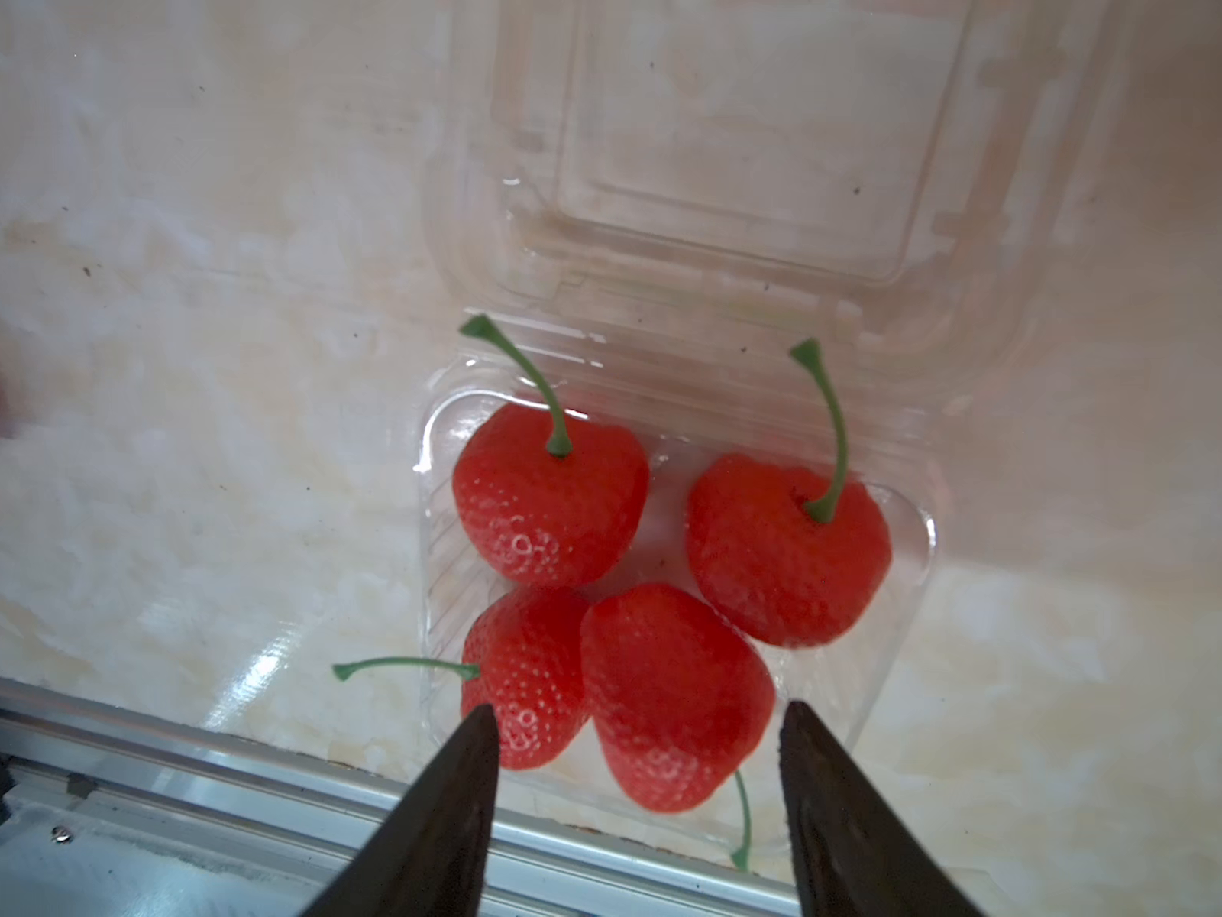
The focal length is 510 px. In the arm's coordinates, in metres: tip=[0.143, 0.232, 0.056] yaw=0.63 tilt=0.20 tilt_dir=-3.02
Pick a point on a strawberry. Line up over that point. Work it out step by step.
Strawberry: pixel (679, 685)
Where the gripper would land: (637, 719)
Offset right in the image ~ 0.009 m
Offset up in the image ~ 0.005 m
Image right, in the arm's axes = (cos(yaw), sin(yaw)) = (cos(0.63), sin(0.63)) = (0.808, 0.589)
Image up, in the arm's axes = (-sin(yaw), cos(yaw)) = (-0.589, 0.808)
Move = offset right * image right + offset up * image up = 0.009 * (0.808, 0.589) + 0.005 * (-0.589, 0.808) = (0.004, 0.009) m
New position = tip + move = (0.143, 0.232) + (0.004, 0.009) = (0.147, 0.241) m
Distance to move = sqrt(0.004**2 + 0.009**2) = 0.010 m
Lined up before moving (within 0.02 m)? 0.010 < 0.02, so yes
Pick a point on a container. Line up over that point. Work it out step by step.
Container: pixel (719, 179)
Where the gripper would land: (637, 719)
Offset right in the image ~ 0.009 m
Offset up in the image ~ 0.092 m
Image right, in the arm's axes = (cos(yaw), sin(yaw)) = (cos(0.63), sin(0.63)) = (0.808, 0.589)
Image up, in the arm's axes = (-sin(yaw), cos(yaw)) = (-0.589, 0.808)
Move = offset right * image right + offset up * image up = 0.009 * (0.808, 0.589) + 0.092 * (-0.589, 0.808) = (-0.047, 0.080) m
New position = tip + move = (0.143, 0.232) + (-0.047, 0.080) = (0.096, 0.312) m
Distance to move = sqrt((-0.047)**2 + 0.080**2) = 0.093 m
Lined up before moving (within 0.02 m)? 0.093 >= 0.02, so no
